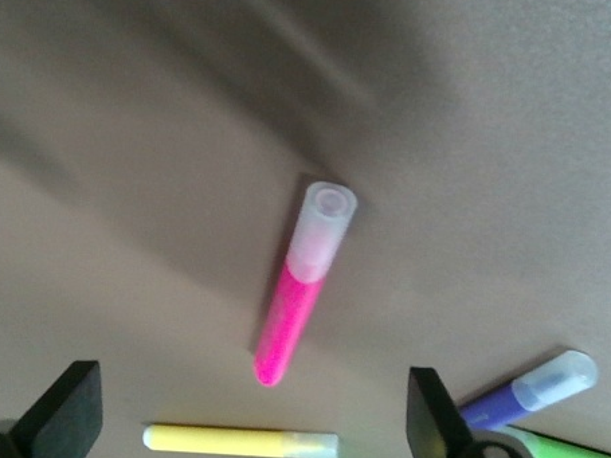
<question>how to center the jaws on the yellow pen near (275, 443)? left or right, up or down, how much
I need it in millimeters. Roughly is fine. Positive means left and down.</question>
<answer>-3, 106</answer>
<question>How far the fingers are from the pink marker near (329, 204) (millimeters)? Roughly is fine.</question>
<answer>66</answer>
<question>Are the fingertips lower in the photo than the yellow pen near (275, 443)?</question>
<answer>no</answer>
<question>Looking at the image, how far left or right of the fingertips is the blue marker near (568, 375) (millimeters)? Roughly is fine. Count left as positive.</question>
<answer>-128</answer>
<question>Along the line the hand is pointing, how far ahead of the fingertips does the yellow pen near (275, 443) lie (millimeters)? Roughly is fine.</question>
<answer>155</answer>
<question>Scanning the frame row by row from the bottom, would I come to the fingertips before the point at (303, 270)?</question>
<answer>yes</answer>
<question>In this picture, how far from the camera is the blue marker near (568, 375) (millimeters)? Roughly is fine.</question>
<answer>216</answer>
